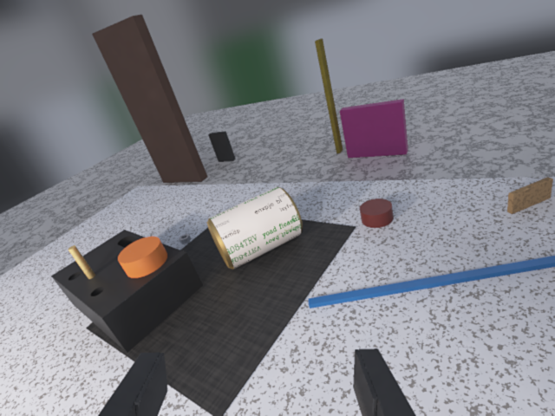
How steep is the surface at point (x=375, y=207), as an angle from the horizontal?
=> about 0 deg
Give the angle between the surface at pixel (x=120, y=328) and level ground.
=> about 90 deg
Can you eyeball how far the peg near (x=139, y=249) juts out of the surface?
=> about 22 mm
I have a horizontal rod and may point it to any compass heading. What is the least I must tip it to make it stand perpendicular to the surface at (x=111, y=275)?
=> about 90 deg
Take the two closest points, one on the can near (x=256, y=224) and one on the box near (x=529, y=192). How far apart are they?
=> about 244 mm
